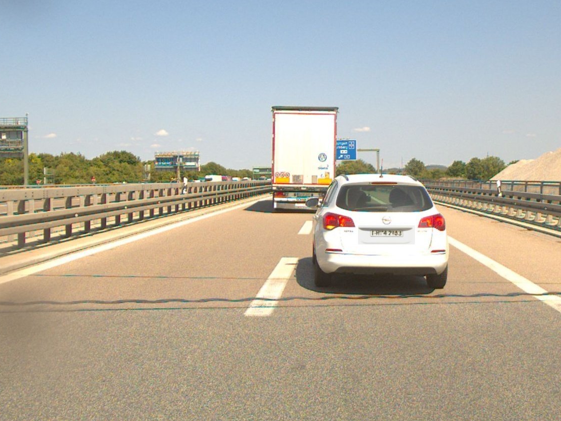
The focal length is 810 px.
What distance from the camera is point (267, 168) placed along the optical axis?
31.2 m

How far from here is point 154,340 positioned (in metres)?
7.45

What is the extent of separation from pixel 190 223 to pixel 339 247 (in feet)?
50.7

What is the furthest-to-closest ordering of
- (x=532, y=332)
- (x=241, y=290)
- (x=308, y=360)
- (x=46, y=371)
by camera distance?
(x=241, y=290) → (x=532, y=332) → (x=308, y=360) → (x=46, y=371)

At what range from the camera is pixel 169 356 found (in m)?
6.74

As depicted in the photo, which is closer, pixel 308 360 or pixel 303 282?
pixel 308 360

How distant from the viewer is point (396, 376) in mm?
6289

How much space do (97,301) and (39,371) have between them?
3479mm

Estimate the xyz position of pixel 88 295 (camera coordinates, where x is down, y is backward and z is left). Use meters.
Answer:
(1.00, -10.09, 2.38)

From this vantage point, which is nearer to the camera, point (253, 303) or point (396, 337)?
point (396, 337)

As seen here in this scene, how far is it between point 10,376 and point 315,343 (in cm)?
258

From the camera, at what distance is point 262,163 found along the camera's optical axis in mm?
31168

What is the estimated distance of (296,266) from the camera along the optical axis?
13.3 metres

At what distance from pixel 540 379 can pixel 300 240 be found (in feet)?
41.3

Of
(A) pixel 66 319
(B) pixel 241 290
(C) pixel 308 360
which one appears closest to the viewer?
(C) pixel 308 360

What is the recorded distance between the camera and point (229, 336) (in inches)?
300

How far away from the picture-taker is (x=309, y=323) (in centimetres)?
813

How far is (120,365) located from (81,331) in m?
1.50

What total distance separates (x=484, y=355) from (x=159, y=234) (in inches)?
553

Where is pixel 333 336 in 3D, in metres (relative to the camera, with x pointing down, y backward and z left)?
(1.13, -7.62, -0.50)

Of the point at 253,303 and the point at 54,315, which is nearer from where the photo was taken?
the point at 54,315

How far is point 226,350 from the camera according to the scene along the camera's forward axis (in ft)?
22.7

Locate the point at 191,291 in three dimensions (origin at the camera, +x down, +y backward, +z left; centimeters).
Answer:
(98, -1042, 114)
